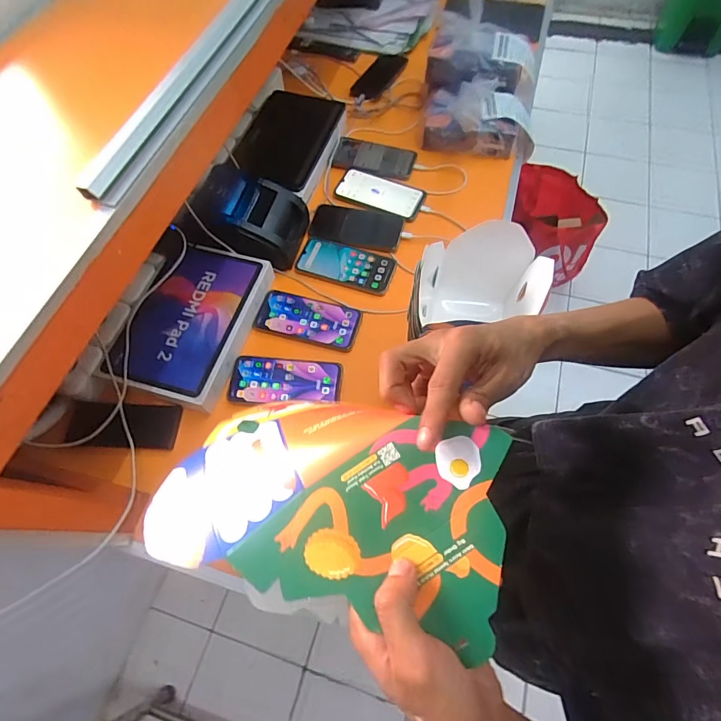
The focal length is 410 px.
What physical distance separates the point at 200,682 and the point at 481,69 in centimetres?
175.5

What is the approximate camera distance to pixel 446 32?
2.692 feet

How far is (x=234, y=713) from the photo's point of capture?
3.983 feet

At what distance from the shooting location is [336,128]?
2.733ft

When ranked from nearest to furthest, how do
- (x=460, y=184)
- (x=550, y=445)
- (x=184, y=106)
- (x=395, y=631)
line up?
(x=395, y=631)
(x=550, y=445)
(x=184, y=106)
(x=460, y=184)

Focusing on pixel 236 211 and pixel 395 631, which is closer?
pixel 395 631

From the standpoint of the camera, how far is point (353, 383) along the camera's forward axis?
636mm

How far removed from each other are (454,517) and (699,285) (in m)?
0.285

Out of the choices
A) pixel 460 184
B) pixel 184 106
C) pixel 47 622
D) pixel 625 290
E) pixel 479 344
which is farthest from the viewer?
pixel 625 290

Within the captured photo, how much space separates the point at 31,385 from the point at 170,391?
9.66 inches

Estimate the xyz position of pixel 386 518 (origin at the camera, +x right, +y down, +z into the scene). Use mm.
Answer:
(16, 95, 246)

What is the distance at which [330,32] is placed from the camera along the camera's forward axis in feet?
3.429

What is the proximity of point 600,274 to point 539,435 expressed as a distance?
2.009 meters

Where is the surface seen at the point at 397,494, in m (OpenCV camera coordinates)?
(0.023, 0.082, 0.249)

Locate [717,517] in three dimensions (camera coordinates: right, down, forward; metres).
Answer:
(0.182, 0.080, 0.209)

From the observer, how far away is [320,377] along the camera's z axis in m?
0.634

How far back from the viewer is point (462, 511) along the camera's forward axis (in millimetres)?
238

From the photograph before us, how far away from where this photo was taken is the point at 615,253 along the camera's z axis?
78.75 inches

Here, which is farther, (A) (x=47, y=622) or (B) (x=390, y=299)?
(A) (x=47, y=622)

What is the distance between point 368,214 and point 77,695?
1380 millimetres

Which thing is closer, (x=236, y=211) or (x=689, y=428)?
(x=689, y=428)

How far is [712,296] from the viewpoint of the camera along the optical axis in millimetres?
315

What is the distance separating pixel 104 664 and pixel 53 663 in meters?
0.230
